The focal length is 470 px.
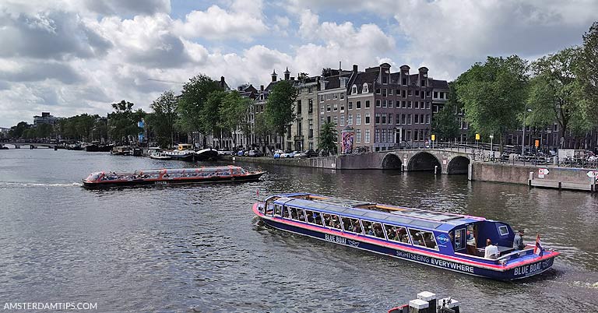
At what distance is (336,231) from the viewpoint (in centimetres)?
3269

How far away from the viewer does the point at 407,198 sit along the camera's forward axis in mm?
54406

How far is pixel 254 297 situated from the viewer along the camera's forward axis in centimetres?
2362

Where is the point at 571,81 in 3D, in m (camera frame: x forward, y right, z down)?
(72.62, 41.74, -11.49)

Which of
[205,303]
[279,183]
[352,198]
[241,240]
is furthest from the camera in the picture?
[279,183]

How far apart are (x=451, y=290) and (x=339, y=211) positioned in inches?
446

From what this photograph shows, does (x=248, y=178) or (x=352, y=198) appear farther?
(x=248, y=178)

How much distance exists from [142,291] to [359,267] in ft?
39.8

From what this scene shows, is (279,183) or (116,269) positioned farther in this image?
(279,183)

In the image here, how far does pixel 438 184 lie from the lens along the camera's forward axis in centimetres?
6756

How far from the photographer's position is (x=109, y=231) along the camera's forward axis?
125 feet

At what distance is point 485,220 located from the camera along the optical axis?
28.5m

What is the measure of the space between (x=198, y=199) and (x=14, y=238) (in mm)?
21645

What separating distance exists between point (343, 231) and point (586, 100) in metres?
44.8

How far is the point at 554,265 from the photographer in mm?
27766

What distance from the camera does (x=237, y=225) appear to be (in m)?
39.9

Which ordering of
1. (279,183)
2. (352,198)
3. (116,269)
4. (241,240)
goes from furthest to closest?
(279,183), (352,198), (241,240), (116,269)

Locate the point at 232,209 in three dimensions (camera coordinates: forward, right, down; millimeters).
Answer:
(47531, -6663, 5339)

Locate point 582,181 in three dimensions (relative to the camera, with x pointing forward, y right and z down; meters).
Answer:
(57.66, 34.36, 3.07)

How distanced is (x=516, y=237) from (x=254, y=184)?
4625 centimetres

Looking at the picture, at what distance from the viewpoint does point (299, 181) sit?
241ft

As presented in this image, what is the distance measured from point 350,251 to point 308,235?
4.59 meters

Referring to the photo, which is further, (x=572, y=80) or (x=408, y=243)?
(x=572, y=80)
